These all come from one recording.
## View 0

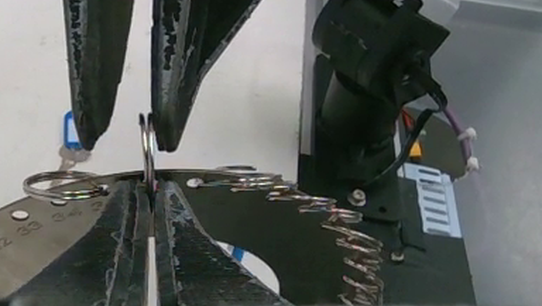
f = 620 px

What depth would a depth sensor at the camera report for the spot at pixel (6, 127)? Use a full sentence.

The estimated depth of the spot at pixel (6, 127) from the camera is 49.2 cm.

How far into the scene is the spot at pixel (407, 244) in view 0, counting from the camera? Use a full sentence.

The camera sees the spot at pixel (407, 244) in view 0 at a depth of 48.6 cm.

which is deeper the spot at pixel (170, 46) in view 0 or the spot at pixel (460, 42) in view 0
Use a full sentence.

Of the spot at pixel (170, 46) in view 0 and the spot at pixel (460, 42) in view 0, the camera is farther from the spot at pixel (460, 42) in view 0.

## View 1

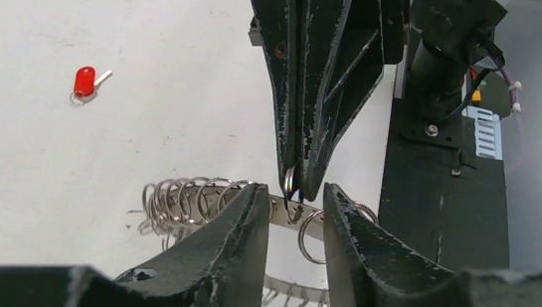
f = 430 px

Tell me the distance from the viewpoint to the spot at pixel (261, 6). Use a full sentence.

Relative to the camera, the spot at pixel (261, 6) sits at a depth of 15.1 cm.

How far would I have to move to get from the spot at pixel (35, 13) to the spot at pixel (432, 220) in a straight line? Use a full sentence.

The segment joining the spot at pixel (35, 13) and the spot at pixel (432, 220) has a length of 56.0 cm.

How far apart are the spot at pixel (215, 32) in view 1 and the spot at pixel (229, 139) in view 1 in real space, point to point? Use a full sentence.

The spot at pixel (215, 32) in view 1 and the spot at pixel (229, 139) in view 1 are 17.2 cm apart.

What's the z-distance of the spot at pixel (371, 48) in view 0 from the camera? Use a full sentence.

In camera coordinates, the spot at pixel (371, 48) in view 0 has a depth of 45.4 cm.

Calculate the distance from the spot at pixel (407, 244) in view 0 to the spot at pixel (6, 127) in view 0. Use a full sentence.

The Euclidean distance from the spot at pixel (407, 244) in view 0 to the spot at pixel (6, 127) in view 0 measures 33.5 cm.

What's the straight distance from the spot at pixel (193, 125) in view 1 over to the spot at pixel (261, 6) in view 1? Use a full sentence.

The spot at pixel (193, 125) in view 1 and the spot at pixel (261, 6) in view 1 sit about 34.4 cm from each other.

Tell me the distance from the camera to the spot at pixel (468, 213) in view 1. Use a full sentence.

The spot at pixel (468, 213) in view 1 appears at a camera distance of 42.4 cm.

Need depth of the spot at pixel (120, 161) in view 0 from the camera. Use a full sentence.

The image puts the spot at pixel (120, 161) in view 0 at a depth of 48.4 cm.

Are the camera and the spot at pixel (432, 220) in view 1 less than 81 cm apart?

Yes.

